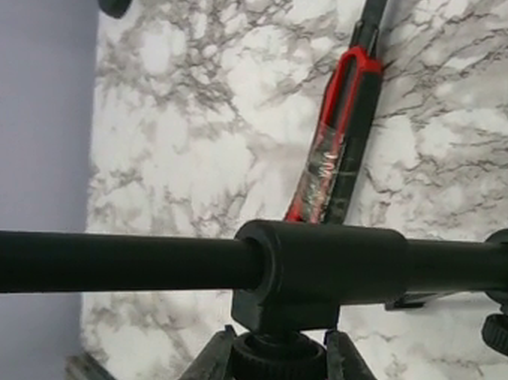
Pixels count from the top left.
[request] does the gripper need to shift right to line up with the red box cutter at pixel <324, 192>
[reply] yes
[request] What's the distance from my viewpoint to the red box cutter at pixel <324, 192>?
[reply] 331 mm
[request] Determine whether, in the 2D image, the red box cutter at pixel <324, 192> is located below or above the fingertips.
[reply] above
